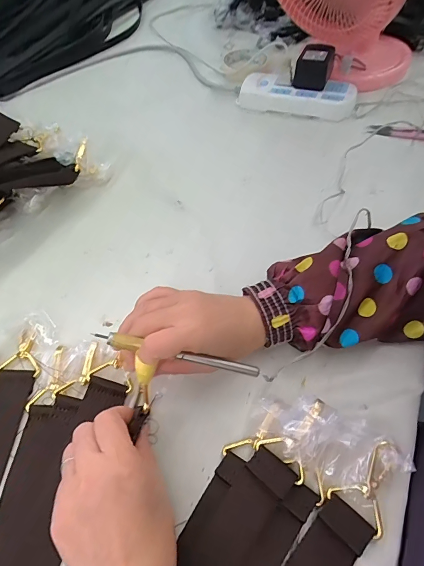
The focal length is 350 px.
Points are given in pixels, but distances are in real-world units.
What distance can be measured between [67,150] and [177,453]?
0.402m

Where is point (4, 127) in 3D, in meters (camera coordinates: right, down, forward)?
(-0.267, -0.200, 0.455)

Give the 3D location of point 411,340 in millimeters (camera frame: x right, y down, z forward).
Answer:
(185, 53, 328)

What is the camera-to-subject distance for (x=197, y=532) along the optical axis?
266 mm

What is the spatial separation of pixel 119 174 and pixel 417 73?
508 millimetres

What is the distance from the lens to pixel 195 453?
30.1 cm

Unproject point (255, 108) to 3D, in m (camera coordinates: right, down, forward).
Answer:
(0.073, -0.291, 0.592)

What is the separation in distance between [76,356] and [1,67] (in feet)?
2.501

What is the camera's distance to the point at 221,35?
0.798 metres

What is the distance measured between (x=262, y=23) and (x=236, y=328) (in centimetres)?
78.5

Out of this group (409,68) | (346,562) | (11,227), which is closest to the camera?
(346,562)

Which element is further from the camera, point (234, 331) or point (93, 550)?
point (234, 331)

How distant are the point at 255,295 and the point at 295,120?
405 millimetres

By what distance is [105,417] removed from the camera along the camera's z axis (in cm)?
25.7

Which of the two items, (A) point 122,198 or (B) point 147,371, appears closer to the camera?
(B) point 147,371

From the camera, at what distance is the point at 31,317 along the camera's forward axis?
370mm

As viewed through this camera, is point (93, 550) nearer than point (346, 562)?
Yes

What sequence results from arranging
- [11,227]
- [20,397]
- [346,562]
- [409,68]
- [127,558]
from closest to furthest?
[127,558]
[346,562]
[20,397]
[11,227]
[409,68]

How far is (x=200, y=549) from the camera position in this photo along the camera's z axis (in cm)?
26.0

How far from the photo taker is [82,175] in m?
0.496

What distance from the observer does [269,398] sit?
0.308 metres

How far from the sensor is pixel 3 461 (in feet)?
1.003

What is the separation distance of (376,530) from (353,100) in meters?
0.554
